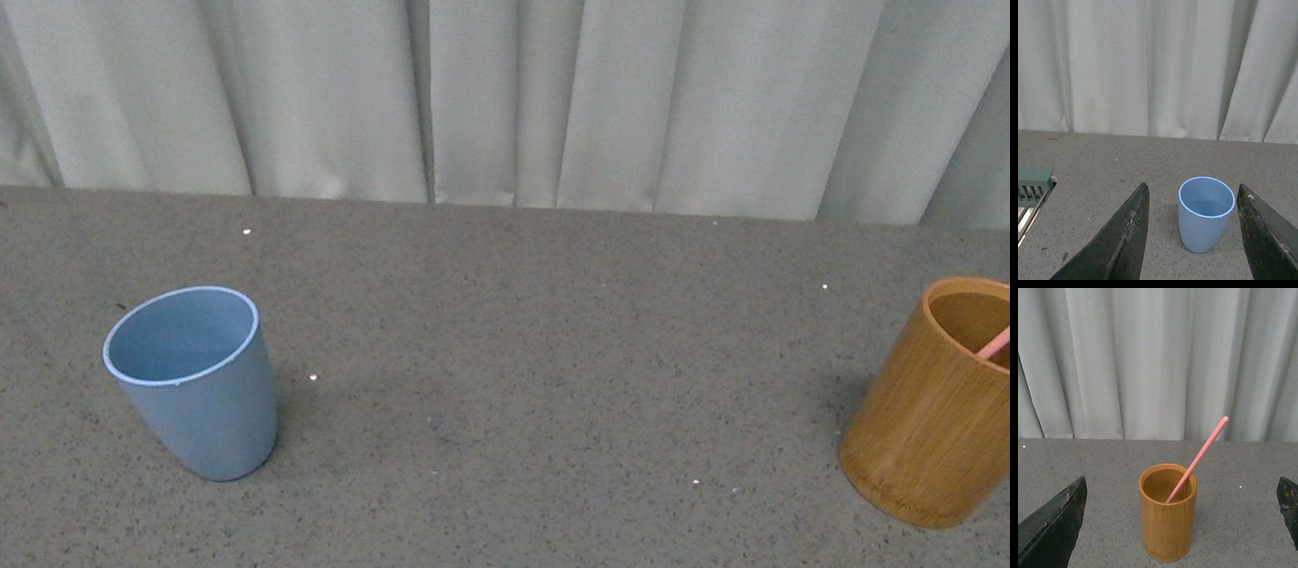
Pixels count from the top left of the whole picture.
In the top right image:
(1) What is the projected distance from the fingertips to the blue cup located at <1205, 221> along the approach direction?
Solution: Approximately 5.5 in
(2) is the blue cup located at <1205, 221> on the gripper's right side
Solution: Yes
